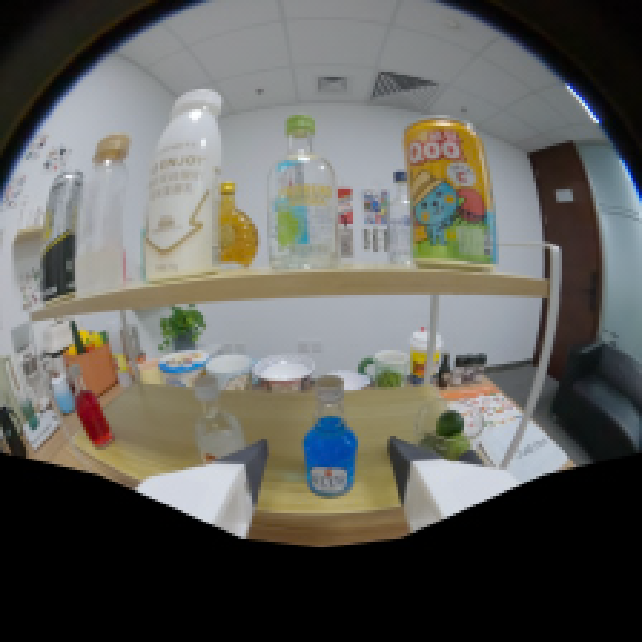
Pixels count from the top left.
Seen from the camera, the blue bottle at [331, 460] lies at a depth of 153 millimeters.
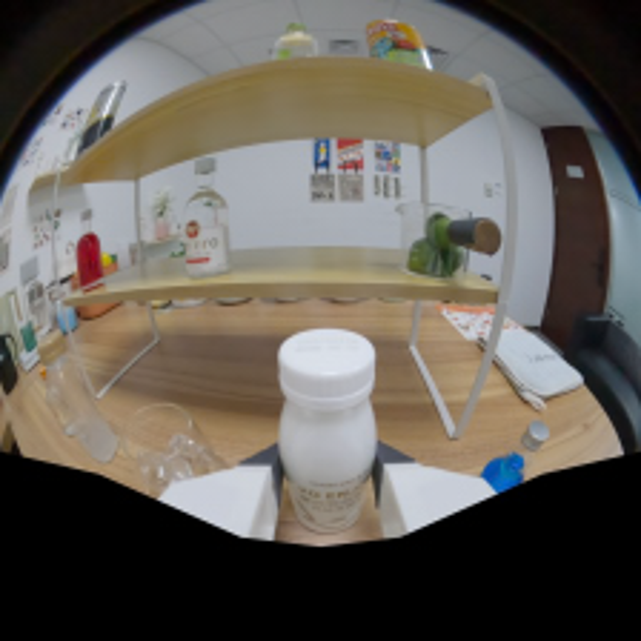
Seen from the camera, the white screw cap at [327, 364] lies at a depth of 80 millimeters.
